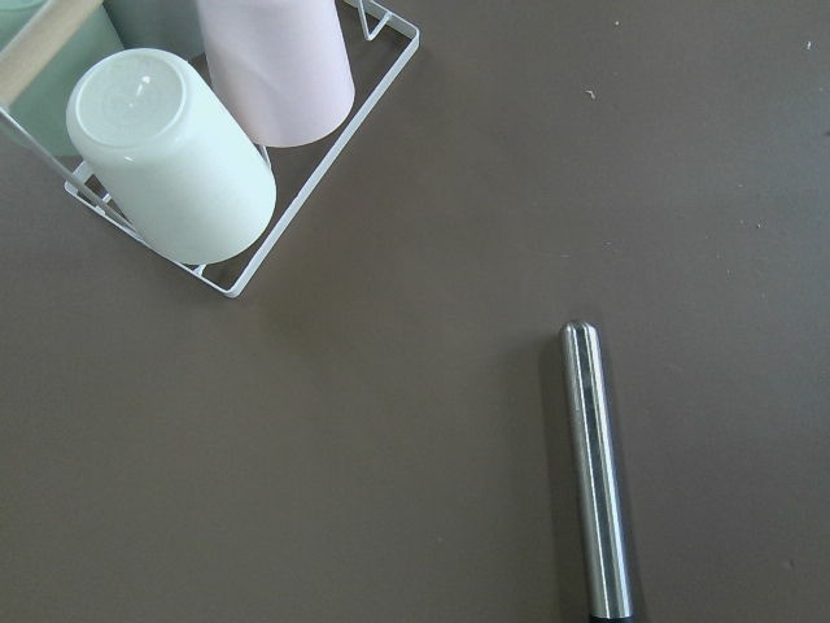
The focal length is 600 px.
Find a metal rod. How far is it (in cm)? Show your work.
Location: (610, 593)
Endpoints: (579, 472), (615, 469)
Size in the image = sqrt((615 - 579)**2 + (472 - 469)**2) = 36 px
Physical size ~ 2.1 cm
Depth = focal length * physical size / size in the image = 600 * 2.1 / 36 = 35.0 cm
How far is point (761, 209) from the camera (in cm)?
41.9
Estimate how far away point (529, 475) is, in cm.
37.5
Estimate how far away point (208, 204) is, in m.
0.272
